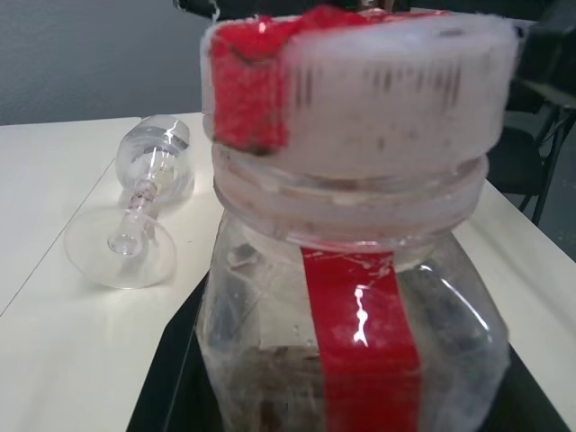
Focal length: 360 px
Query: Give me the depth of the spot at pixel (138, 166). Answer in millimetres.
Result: Close to 341 millimetres.
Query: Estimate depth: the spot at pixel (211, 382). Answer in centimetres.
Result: Roughly 6.5 centimetres.
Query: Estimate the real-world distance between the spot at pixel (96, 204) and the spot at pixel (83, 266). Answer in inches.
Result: Looks like 3.2 inches.
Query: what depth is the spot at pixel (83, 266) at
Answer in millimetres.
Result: It's 258 millimetres away.
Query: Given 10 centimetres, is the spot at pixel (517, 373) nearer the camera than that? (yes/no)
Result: Yes.
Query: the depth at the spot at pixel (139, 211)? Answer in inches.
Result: It's roughly 11.5 inches from the lens.
